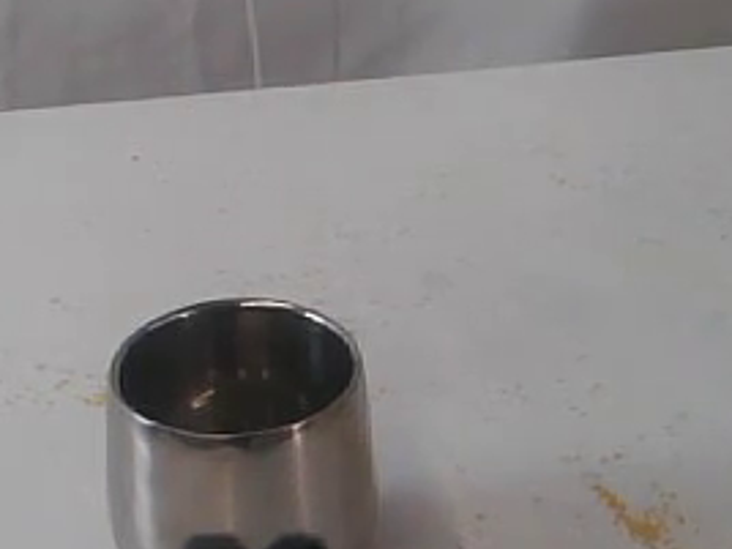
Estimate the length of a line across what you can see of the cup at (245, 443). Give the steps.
Physical span: about 6.7 cm
Edge pixels: (108, 460), (368, 428)
Apparent span = sqrt((368 - 108)^2 + (460 - 428)^2) = 262 px
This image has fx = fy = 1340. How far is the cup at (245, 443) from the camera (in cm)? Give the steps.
Depth = focal length * physical span / apparent span = 1340 * 6.7 / 262 = 34.3 cm
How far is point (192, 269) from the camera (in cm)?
55.7
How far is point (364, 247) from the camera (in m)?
0.564
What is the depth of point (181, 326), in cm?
37.7
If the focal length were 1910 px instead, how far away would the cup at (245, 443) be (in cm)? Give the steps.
Depth = focal length * physical span / apparent span = 1910 * 6.7 / 262 = 48.8 cm
